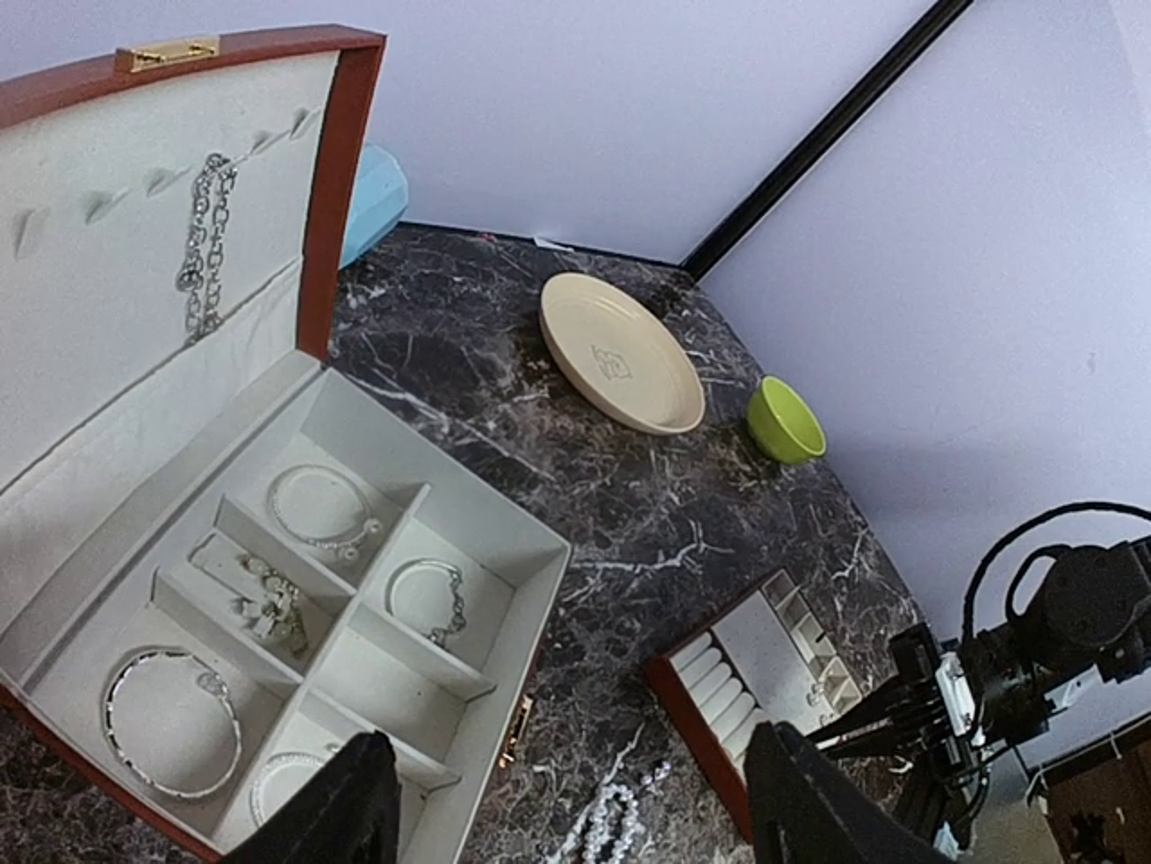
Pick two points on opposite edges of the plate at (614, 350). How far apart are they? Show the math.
Real size ≈ 19.6 cm
Edges: (547, 283), (692, 429)
Size in pixels = √((692 - 547)² + (429 - 283)²) = 206 px
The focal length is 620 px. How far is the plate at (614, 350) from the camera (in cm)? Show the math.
Distance from the camera = focal length · real size / size in pixels = 620 · 19.6 / 206 = 59.0 cm
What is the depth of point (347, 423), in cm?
32.6
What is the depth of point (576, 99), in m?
0.555
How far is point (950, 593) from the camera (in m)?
0.757
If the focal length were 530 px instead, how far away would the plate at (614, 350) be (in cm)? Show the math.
Distance from the camera = focal length · real size / size in pixels = 530 · 19.6 / 206 = 50.4 cm
